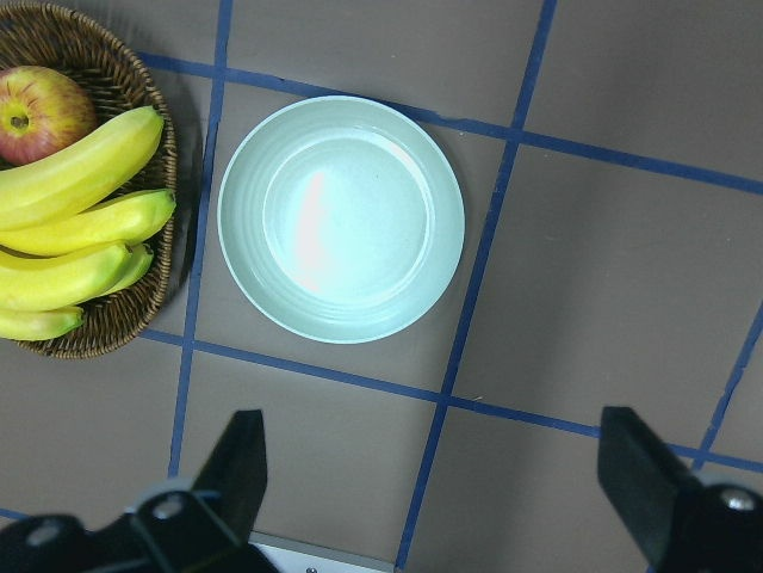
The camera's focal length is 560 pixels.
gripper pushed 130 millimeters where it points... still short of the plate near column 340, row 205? yes
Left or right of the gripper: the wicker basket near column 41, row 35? Looks like left.
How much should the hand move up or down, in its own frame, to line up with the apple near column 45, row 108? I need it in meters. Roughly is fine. In the gripper's own frame, the vertical correction needed to align with the apple near column 45, row 108 is 0.11 meters up.
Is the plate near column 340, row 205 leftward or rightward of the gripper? left
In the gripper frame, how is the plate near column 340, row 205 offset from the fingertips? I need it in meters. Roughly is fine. Using the gripper's own axes, the move from the fingertips to the plate near column 340, row 205 is 0.06 meters left, 0.04 meters up and 0.31 meters forward.
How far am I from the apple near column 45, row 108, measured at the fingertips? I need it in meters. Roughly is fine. 0.38 meters in a straight line.
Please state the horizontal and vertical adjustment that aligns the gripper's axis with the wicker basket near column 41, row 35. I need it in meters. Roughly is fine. The gripper should go 0.28 meters left and 0.17 meters up.
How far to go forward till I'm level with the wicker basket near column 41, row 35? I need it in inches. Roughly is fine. 12 inches or so.
